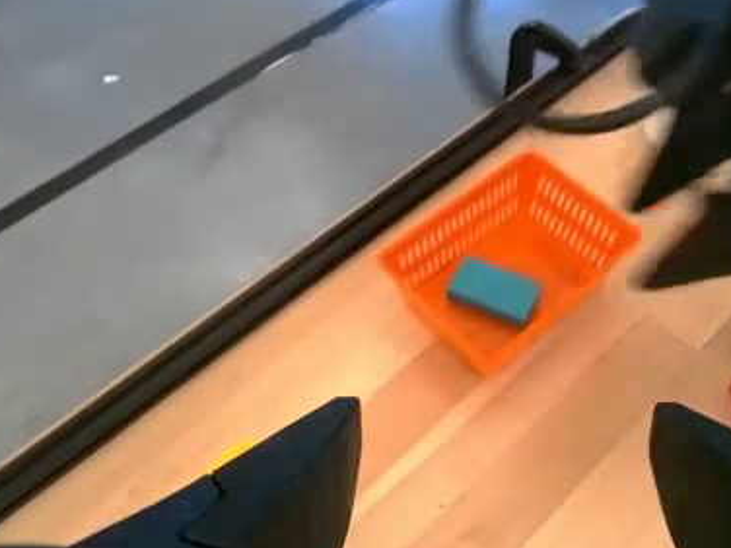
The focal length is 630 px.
**Question:** What is the remaining forward travel for the fingers to reach the orange tray @ <514, 263>?
**Answer:** around 0.381 m

**Question:** Tell me whether the orange tray @ <514, 263> sits left of the fingers.
**Answer:** no

